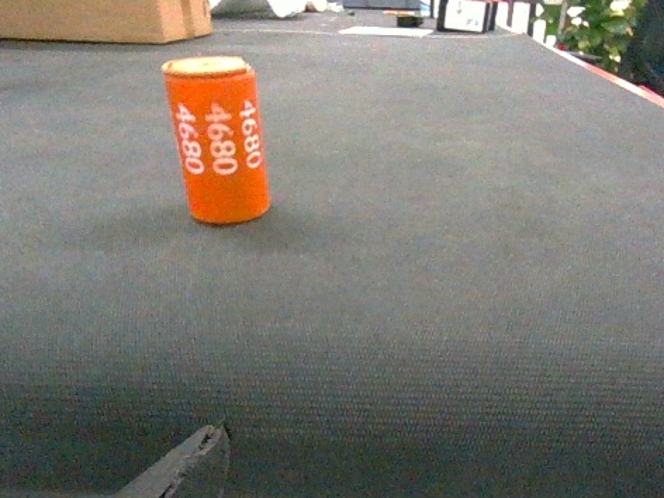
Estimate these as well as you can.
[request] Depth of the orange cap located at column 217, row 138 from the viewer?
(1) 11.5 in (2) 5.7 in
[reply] 1
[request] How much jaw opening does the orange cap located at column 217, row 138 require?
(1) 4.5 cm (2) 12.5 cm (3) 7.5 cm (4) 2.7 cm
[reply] 1
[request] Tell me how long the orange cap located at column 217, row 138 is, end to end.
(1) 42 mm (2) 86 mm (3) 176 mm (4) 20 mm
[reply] 2
